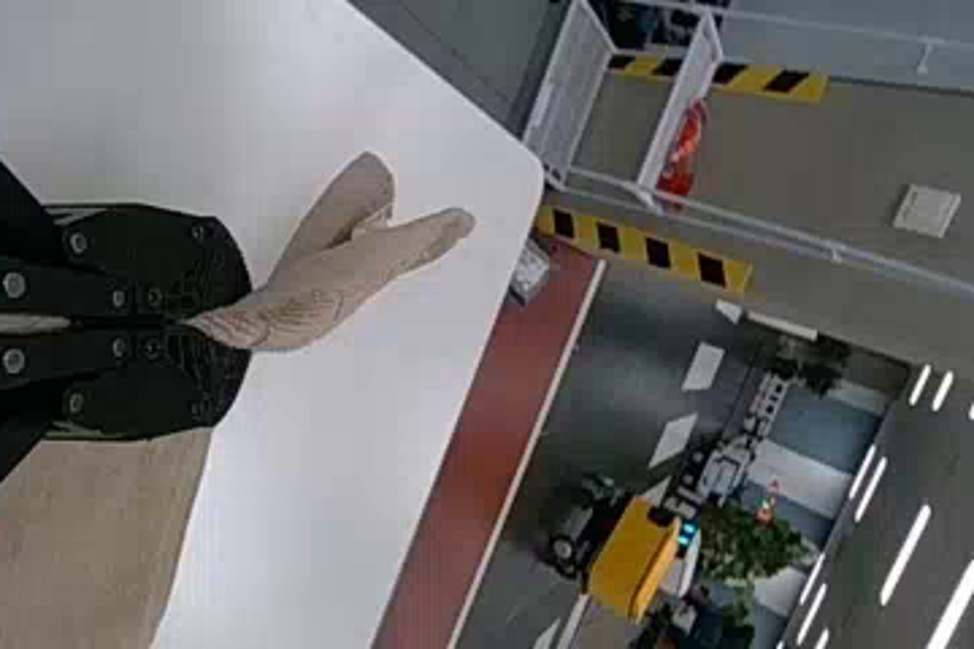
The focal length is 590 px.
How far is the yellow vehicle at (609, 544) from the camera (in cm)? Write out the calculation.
Physical size ~ 79.5 cm
Endpoints: (568, 520), (664, 576)
Size in the image = sqrt((664 - 568)**2 + (576 - 520)**2) = 111 px
Depth = focal length * physical size / size in the image = 590 * 79.5 / 111 = 422.6 cm
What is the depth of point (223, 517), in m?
0.423
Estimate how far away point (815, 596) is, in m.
8.548
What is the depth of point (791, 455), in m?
8.716
